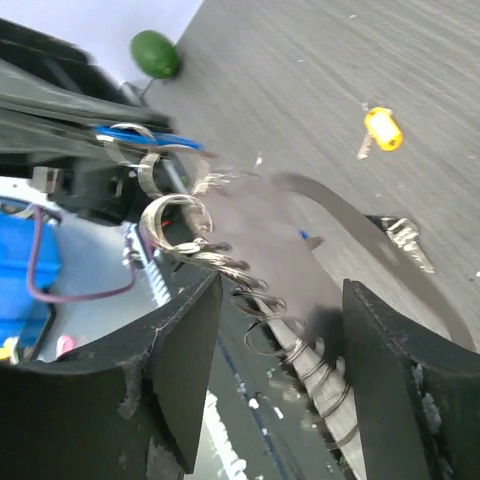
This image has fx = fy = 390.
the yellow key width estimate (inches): 1.0
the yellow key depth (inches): 14.6
